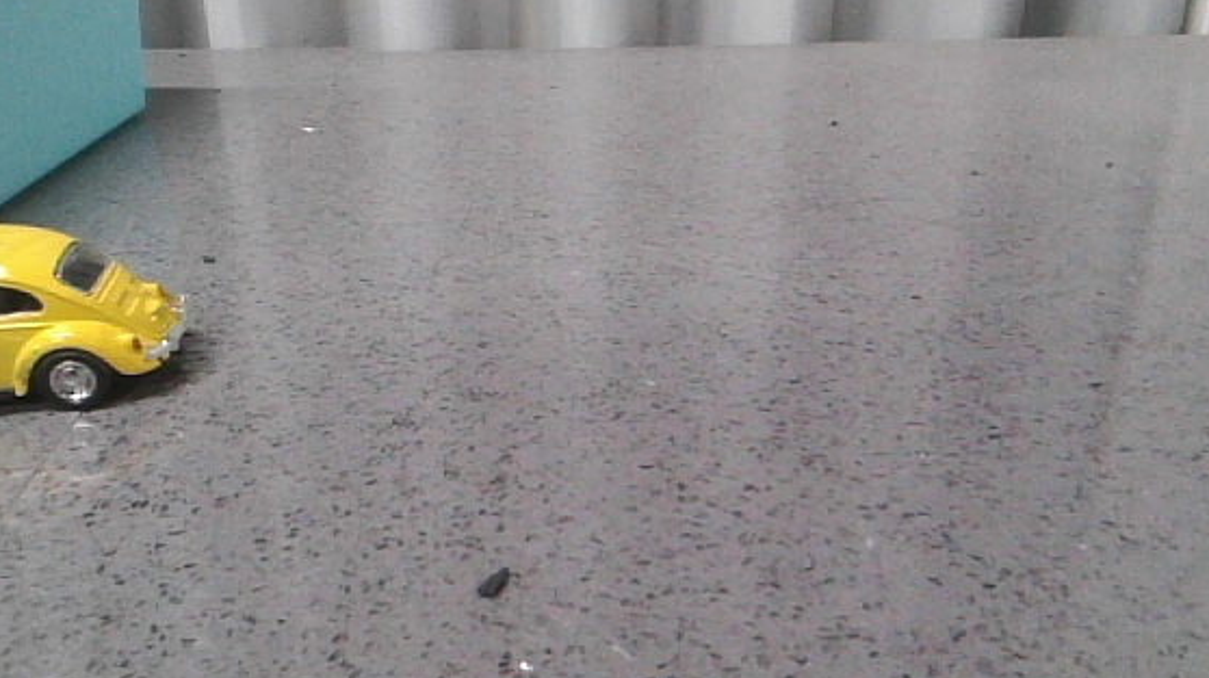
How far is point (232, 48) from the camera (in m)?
0.725
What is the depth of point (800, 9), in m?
0.717
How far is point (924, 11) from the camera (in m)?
0.736
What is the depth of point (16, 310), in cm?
27.0
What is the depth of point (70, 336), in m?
0.270
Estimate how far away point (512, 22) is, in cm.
79.6
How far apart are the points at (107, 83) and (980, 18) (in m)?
0.549
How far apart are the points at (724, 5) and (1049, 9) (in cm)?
24.7
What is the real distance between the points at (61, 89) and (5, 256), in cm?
23.3
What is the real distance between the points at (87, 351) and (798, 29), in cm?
56.8
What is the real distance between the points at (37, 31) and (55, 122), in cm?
3.9
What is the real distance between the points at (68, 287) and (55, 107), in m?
0.225
